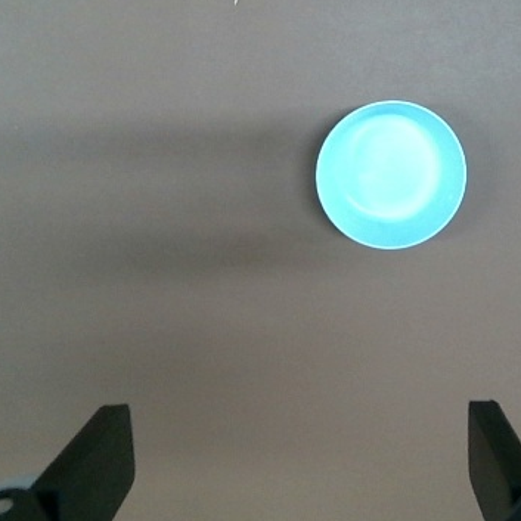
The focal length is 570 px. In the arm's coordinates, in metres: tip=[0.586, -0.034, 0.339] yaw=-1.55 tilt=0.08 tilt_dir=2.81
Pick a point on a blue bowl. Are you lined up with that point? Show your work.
Blue bowl: pixel (391, 161)
Spot straight below the gripper: (333, 199)
Error right in the image ≈ 0.050 m
Error up in the image ≈ 0.030 m
Image right, in the arm's axes = (cos(yaw), sin(yaw)) = (cos(-1.55), sin(-1.55)) = (0.021, -1.000)
Image up, in the arm's axes = (-sin(yaw), cos(yaw)) = (1.000, 0.021)
Move = error right × image right + error up × image up = 0.050 × (0.021, -1.000) + 0.030 × (1.000, 0.021) = (0.031, -0.049) m
Target = tip + move = (0.586, -0.034) + (0.031, -0.049) = (0.617, -0.083) m
Distance to move = √(0.031² + (-0.049)²) = 0.058 m
Lined up (within 0.02 m)? 0.058 ≥ 0.02, so no
